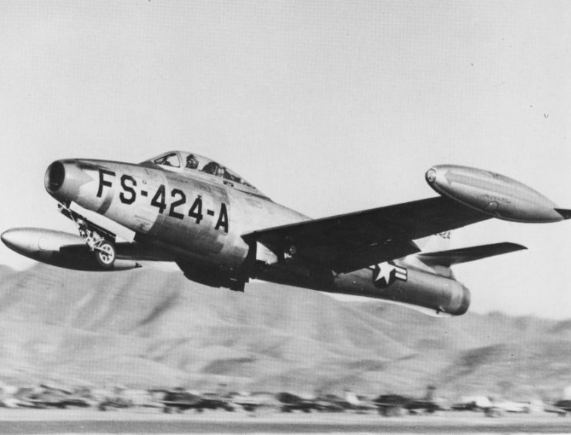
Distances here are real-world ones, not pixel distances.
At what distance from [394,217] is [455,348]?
177ft

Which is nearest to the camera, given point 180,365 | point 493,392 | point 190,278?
point 190,278

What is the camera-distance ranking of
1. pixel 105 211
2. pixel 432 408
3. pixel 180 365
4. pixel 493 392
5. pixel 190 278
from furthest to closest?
pixel 180 365 → pixel 493 392 → pixel 432 408 → pixel 190 278 → pixel 105 211

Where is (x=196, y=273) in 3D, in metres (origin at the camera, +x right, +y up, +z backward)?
(-1.90, -1.20, -15.86)

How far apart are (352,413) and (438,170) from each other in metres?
9.96

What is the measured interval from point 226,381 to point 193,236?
41.8 m

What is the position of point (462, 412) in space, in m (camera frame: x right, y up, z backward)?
(5.14, -5.65, -21.41)

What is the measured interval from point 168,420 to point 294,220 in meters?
5.25

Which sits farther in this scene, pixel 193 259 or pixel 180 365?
pixel 180 365

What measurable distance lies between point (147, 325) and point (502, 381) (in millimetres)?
34032

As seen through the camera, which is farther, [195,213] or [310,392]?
[310,392]

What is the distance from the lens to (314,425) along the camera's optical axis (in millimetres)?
16188

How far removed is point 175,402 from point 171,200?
7233 mm

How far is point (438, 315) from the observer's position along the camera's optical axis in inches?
748

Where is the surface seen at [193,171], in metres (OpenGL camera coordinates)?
(-1.82, 0.91, -14.65)

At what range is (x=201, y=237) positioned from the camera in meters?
14.2

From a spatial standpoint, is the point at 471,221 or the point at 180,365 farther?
the point at 180,365

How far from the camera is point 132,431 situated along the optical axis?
1349cm

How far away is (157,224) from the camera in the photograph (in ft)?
45.1

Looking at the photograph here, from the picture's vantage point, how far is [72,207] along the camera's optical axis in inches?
514

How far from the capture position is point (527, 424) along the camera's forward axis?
17859mm

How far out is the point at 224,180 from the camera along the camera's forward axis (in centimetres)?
1511

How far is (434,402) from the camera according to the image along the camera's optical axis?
2270 cm
